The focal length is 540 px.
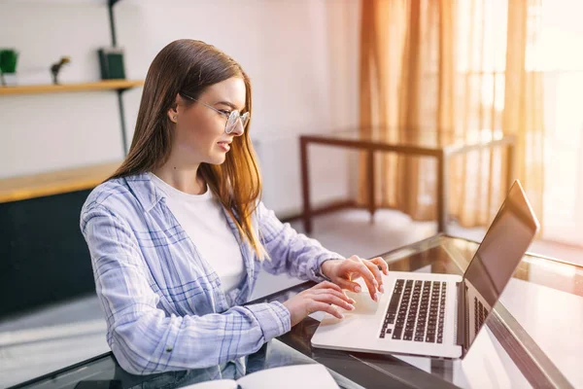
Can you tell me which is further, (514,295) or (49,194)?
(49,194)

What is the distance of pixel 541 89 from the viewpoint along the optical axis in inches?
114

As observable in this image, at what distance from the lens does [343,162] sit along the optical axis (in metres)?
4.10

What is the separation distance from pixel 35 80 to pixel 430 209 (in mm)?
2433

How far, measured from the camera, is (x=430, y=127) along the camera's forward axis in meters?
3.47

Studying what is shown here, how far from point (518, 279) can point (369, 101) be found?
103 inches

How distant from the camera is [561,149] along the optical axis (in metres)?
2.92

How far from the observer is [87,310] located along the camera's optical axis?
2.51m

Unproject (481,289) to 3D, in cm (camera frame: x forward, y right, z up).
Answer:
(94, 33, -16)

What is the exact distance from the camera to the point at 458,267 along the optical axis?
1244 millimetres

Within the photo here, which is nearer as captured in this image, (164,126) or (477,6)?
(164,126)

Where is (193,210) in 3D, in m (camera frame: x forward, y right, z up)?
(1.20, -0.22, -0.04)

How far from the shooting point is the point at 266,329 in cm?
94

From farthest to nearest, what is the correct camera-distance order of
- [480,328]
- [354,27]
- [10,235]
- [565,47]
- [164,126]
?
[354,27]
[565,47]
[10,235]
[164,126]
[480,328]

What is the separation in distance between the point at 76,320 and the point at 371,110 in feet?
7.56

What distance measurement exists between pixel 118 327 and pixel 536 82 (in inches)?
107

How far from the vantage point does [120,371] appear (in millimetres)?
890

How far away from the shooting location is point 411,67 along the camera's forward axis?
3.41 m

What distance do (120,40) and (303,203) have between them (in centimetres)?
150

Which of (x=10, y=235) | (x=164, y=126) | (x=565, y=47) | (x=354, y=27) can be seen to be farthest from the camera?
(x=354, y=27)

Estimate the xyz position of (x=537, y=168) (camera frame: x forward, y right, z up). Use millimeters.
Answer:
(3027, 1380, 144)

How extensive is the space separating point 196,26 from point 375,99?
4.33ft

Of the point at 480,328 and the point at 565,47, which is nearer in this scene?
the point at 480,328
